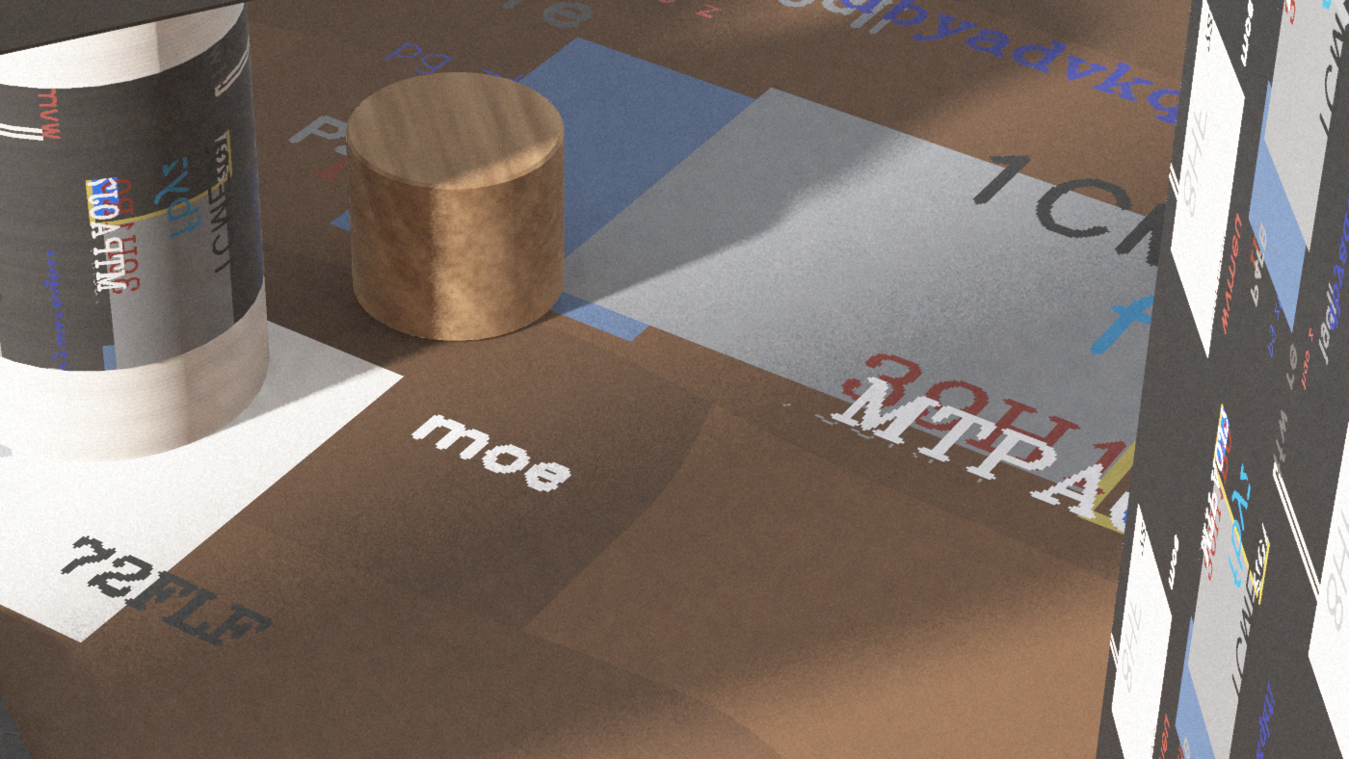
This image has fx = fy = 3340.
Camera-to-surface at (1121, 493) range (cm)? Leave out the unit.
44.5
Camera-to-surface at (1093, 708) range (cm)? Leave out the unit.
41.1
Camera-to-cylinder at (457, 205) range (cm)? Leave out the unit.
45.6
Camera-to-surface at (837, 430) range (cm)? Leave out the unit.
45.5
